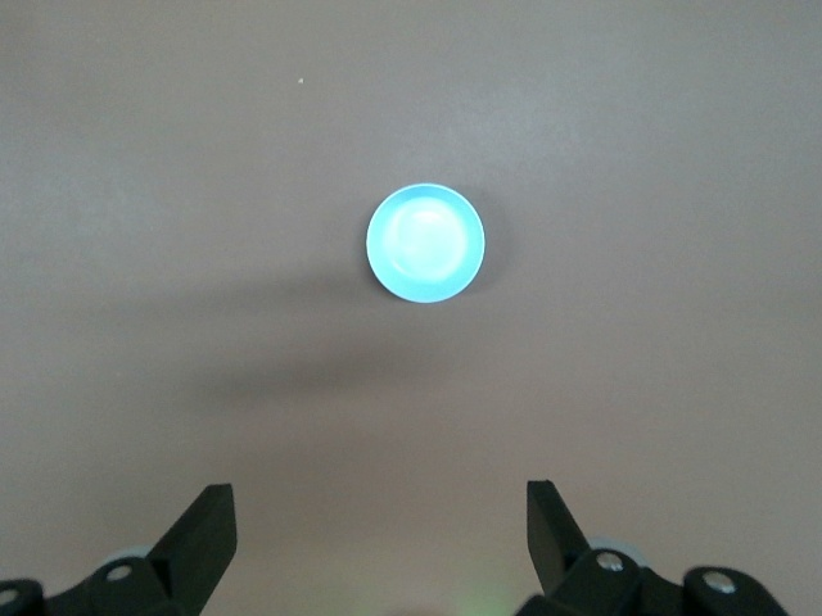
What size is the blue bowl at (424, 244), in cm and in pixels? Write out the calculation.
True size ≈ 12.6 cm
Edge pixels: (425, 184), (425, 303)
Size in the image = 303 - 184 = 119 px
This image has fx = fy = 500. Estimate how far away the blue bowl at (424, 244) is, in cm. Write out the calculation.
Depth = focal length · true size / size in the image = 500 · 12.6 / 119 = 52.9 cm
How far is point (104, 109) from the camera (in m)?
0.519
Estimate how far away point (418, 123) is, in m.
0.516
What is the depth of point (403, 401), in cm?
58.5
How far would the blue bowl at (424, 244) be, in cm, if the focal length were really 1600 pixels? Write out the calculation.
Depth = focal length · true size / size in the image = 1600 · 12.6 / 119 = 169.4 cm
